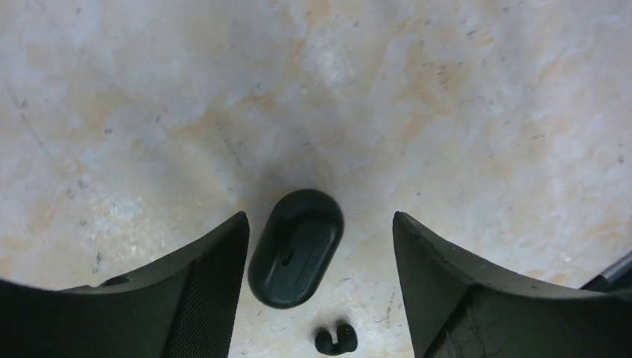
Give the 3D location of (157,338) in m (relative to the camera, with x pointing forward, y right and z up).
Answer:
(0.068, -0.035, -0.034)

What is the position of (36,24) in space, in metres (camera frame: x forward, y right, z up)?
(0.129, -0.115, 0.062)

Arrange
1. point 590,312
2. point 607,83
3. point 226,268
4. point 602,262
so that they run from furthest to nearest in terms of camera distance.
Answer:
point 602,262 > point 607,83 > point 226,268 > point 590,312

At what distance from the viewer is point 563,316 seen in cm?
4.6

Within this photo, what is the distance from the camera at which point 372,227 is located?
0.193m

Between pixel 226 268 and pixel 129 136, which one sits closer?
pixel 226 268

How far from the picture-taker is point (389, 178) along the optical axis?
18.7 cm

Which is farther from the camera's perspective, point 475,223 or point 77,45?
point 475,223

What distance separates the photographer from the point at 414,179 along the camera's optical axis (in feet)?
0.626

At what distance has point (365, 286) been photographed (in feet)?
0.667

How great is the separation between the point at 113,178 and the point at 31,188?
0.034 metres

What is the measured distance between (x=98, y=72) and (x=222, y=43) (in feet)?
0.179

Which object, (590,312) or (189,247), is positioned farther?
(189,247)

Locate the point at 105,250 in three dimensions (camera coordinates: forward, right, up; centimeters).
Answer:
(15.9, -10.8, -3.5)

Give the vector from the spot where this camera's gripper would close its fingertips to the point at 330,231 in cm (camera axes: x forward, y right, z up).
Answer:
(1.3, 0.5, -0.7)

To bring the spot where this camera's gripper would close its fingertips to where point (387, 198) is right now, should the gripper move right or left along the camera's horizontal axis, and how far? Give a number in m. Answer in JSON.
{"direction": "right", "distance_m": 0.039}

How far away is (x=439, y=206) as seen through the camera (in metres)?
0.201

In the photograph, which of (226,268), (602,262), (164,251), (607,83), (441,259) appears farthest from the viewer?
(602,262)

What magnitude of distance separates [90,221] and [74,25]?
0.087 meters

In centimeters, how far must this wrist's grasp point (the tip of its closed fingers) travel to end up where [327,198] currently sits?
2.1

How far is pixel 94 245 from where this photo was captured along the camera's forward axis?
0.516ft

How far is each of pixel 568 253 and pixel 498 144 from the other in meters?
0.117

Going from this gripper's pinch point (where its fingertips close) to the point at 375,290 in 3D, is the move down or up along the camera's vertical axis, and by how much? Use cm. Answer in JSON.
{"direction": "down", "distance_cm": 5.2}

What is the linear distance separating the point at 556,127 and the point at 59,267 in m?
0.295

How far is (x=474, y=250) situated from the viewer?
8.55 inches

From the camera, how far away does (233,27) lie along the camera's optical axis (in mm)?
146

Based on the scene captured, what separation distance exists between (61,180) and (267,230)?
97 millimetres
